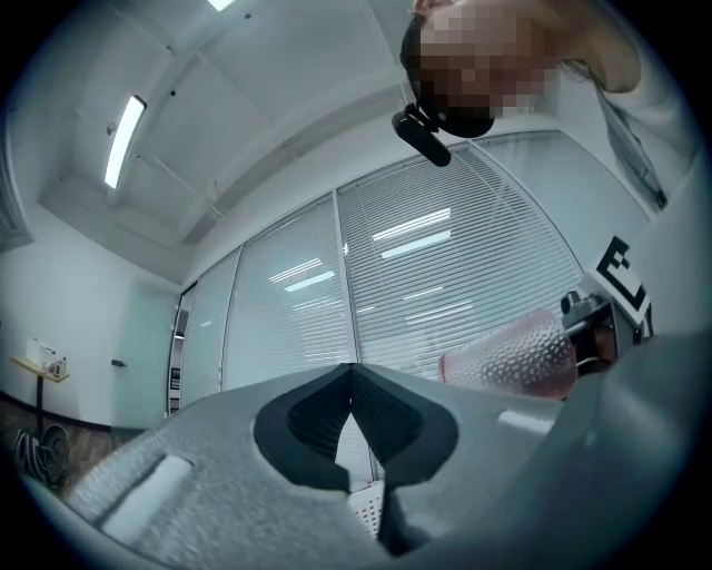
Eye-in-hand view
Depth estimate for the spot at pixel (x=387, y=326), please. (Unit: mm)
Around 716 mm
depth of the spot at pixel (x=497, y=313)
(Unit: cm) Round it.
Around 55 cm
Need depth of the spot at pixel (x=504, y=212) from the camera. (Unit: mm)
Around 669 mm
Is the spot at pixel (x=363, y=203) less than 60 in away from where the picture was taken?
Yes
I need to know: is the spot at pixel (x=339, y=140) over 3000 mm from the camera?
No
